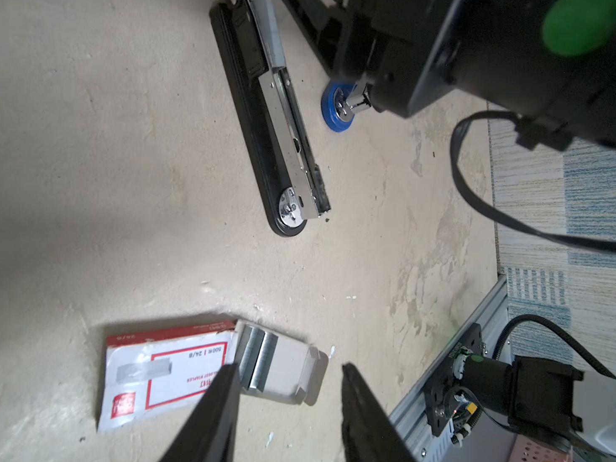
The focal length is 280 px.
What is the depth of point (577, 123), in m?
0.08
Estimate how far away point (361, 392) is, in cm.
7.6
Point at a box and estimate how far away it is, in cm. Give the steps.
Position in the image: (163, 366)
Opposite edges: (160, 330), (171, 410)
Size in pixels = √((171 - 160)² + (410 - 330)²) = 81 px
Real size ≈ 4.2 cm
Depth = focal length × real size / size in pixels = 280 × 4.2 / 81 = 14.5 cm
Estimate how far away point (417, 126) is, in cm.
36.4
